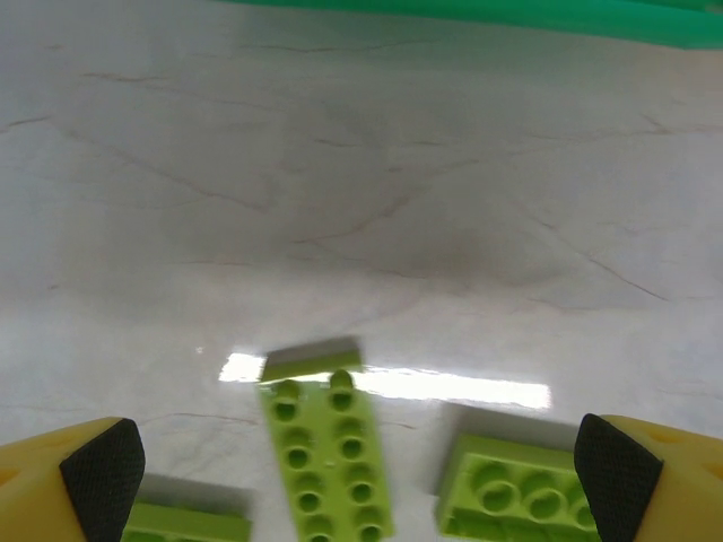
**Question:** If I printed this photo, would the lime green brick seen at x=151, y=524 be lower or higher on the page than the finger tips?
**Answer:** In the photo, the lime green brick seen at x=151, y=524 appears lower than the finger tips.

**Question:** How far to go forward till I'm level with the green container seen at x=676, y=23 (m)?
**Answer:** Approximately 0.06 metres.

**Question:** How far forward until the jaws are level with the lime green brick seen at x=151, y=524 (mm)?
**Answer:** Estimated 19 millimetres.

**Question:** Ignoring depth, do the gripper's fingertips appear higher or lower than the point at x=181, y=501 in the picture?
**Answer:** In the picture, the gripper's fingertips appear higher than the point at x=181, y=501.

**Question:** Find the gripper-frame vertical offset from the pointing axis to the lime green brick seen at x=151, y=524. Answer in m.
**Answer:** Go 0.06 metres down.

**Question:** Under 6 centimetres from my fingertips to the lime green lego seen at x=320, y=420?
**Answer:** yes

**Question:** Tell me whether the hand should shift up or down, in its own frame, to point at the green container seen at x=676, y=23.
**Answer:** The gripper should go up.

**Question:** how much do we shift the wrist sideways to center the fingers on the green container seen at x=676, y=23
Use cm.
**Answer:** Estimate: 8 centimetres right.

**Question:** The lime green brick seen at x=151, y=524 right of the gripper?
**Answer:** no

